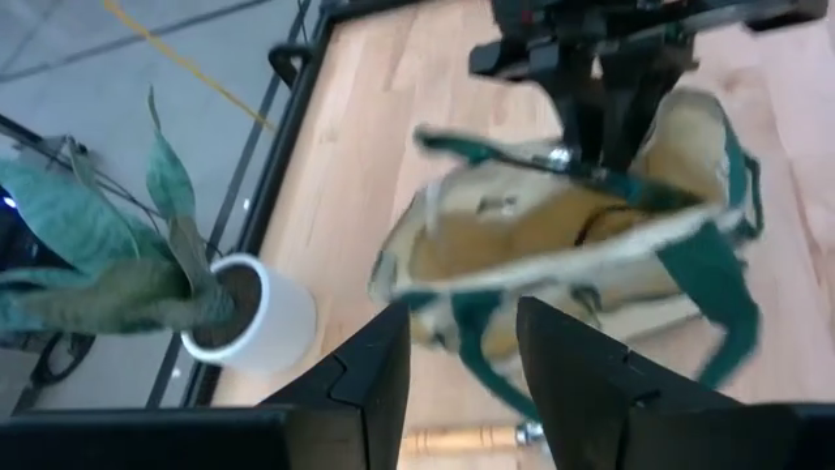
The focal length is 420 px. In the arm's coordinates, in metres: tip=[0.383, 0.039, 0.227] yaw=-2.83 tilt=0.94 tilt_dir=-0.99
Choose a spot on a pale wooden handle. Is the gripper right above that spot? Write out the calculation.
Pale wooden handle: at (485, 438)
Spot straight below the gripper: (547, 426)
Offset right in the picture ≈ -0.044 m
Offset up in the picture ≈ -0.006 m
Picture right, in the arm's axes = (cos(yaw), sin(yaw)) = (cos(-2.83), sin(-2.83)) = (-0.952, -0.307)
Picture up, in the arm's axes = (-sin(yaw), cos(yaw)) = (0.307, -0.952)
Move = offset right · picture right + offset up · picture up = -0.044 · (-0.952, -0.307) + (-0.006) · (0.307, -0.952) = (0.040, 0.019) m
New position = tip + move = (0.383, 0.039) + (0.040, 0.019) = (0.423, 0.058) m
Distance to move = √(0.040² + 0.019²) = 0.044 m
Lined up (within 0.02 m)? 0.044 ≥ 0.02, so no
